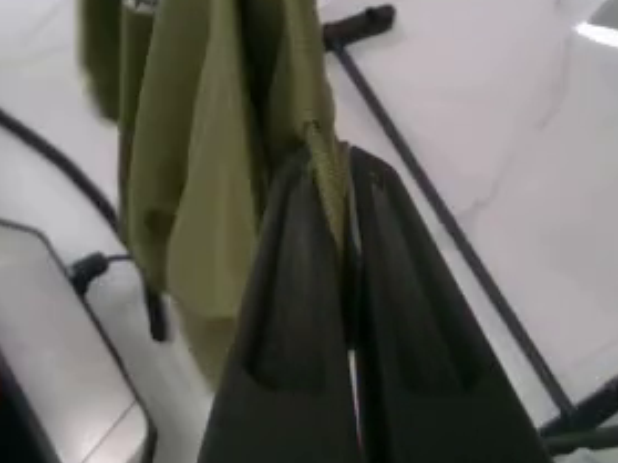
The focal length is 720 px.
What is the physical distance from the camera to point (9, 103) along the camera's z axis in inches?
41.48

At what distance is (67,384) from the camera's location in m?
0.714

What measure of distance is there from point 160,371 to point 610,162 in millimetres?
831

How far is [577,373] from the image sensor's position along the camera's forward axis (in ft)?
3.582

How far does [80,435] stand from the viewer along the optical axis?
695 mm

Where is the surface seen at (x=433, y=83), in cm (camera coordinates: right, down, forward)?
(21.2, -25.9, 123.1)

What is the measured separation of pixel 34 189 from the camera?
3.311 ft

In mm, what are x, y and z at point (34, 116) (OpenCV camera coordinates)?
(-419, -176, 1053)

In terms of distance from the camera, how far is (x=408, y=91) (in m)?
1.214

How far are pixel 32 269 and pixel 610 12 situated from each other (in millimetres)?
1120

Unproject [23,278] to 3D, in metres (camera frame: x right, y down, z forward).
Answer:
(-0.308, 0.049, 0.752)

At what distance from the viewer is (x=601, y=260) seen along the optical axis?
3.848ft

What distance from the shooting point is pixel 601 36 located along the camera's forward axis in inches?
52.70

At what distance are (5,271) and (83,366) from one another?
136mm

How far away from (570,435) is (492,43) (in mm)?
697

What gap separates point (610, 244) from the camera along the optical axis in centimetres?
118.7
